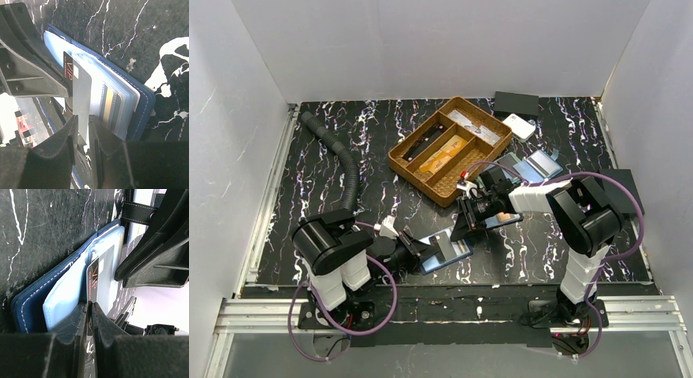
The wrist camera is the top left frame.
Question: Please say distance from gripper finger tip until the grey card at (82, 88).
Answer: around 2.9 cm

